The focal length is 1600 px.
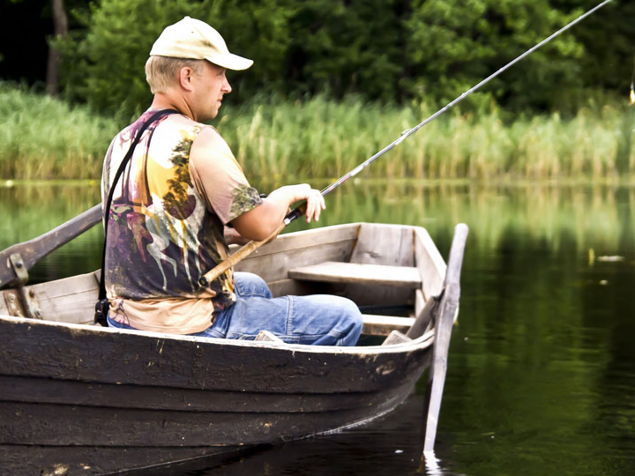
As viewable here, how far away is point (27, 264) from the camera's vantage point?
7166 mm

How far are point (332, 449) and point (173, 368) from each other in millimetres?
1098

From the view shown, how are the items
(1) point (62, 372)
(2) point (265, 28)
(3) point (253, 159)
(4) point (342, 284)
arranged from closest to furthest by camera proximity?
(1) point (62, 372)
(4) point (342, 284)
(3) point (253, 159)
(2) point (265, 28)

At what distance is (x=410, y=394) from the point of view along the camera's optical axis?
8.00 meters

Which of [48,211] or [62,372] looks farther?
[48,211]

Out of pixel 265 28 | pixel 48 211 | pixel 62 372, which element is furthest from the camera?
pixel 265 28

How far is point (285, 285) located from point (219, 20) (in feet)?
77.1

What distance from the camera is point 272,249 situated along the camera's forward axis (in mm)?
8916

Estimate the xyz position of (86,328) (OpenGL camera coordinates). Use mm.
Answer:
(-806, -315, -5631)

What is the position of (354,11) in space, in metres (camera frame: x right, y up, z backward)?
(0.79, 4.91, -34.57)

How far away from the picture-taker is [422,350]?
715 cm

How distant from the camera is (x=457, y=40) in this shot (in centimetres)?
3318

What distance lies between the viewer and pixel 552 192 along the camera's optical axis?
929 inches

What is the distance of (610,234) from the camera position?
16653 millimetres

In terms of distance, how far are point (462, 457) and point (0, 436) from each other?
1926 millimetres

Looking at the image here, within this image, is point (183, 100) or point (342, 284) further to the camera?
point (342, 284)

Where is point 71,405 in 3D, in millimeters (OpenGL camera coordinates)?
(-881, -599, -5797)

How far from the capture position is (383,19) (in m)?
34.8

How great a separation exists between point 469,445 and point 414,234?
2711 millimetres

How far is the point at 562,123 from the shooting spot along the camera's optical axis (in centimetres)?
2880

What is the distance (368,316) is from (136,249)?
2.33 m

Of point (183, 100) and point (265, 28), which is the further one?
point (265, 28)

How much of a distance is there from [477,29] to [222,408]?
28974 mm
